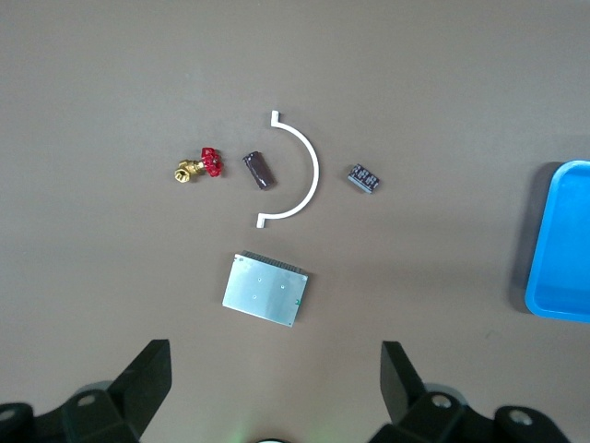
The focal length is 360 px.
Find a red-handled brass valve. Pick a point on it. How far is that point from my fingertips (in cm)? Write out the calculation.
Where the fingertips would meet: at (275, 360), depth ≈ 16.4 cm
Red-handled brass valve: at (209, 161), depth ≈ 58.5 cm
Forward = object depth − fingertip depth = 58.5 − 16.4 = 42.1 cm
Right of the fingertips ≈ -13.4 cm
Down from the fingertips ≈ -16.6 cm
Total distance = √(forward² + right² + down²) = √(42.1² + (-13.4)² + (-16.6)²) = 47.2 cm
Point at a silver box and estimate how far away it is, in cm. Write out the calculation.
Position in the image: (265, 288)
Edges: (229, 276), (301, 299)
Apparent size = √((301 − 229)² + (299 − 276)²) = 76 px
Real size ≈ 13.0 cm
Depth = focal length × real size ÷ apparent size = 360 × 13.0 ÷ 76 = 61.6 cm
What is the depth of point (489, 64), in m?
0.572
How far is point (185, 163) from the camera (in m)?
0.610
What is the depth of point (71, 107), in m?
0.632
